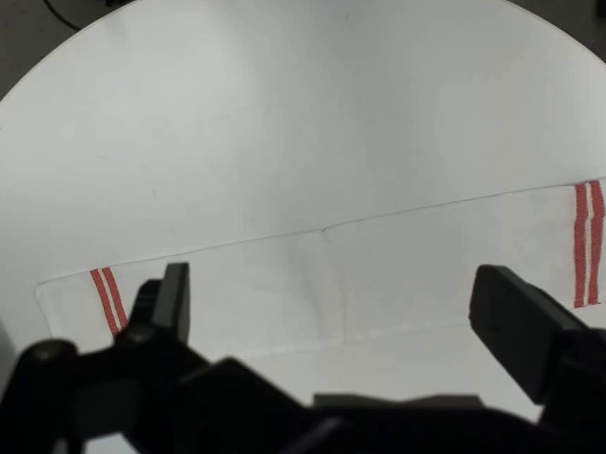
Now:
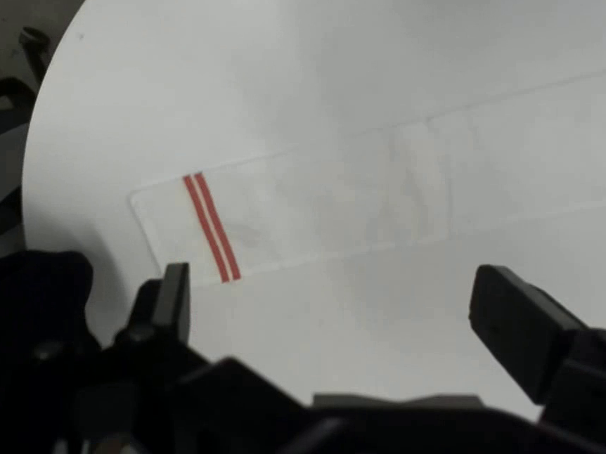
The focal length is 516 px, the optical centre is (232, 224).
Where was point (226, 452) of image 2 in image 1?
on the gripper
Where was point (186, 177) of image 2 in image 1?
[94, 271]
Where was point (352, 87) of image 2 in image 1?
[254, 197]
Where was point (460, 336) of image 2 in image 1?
hidden
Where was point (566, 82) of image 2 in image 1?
[442, 207]
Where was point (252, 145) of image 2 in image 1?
[160, 245]
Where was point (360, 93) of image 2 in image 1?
[262, 203]
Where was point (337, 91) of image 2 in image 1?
[240, 200]
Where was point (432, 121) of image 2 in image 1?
[326, 233]
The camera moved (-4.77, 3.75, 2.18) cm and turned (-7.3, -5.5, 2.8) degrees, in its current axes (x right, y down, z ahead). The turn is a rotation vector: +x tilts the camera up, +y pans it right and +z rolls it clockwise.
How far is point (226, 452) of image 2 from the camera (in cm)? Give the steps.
In image 1: it moves with the camera, so can't triangulate
Depth by eye ≈ 9.6 cm
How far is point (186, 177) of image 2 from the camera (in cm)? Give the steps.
In image 1: (94, 271)
Lens distortion: small
With the camera's turn undone = (94, 271) rotated by (7.3, 5.5, -2.8) degrees = (147, 210)
Parallax in x = 147 - 186 = -39 px
Pixels from centre = 147 - 232 = -85 px
Depth = (focal length × move right - pixels from centre × move ahead) / parallax = (516 × (-4.77) - (-85) × 2.18) / (-39) = (-2461.32 - (-185.3)) / (-39) = -2276.02 / (-39) = 58.4 cm
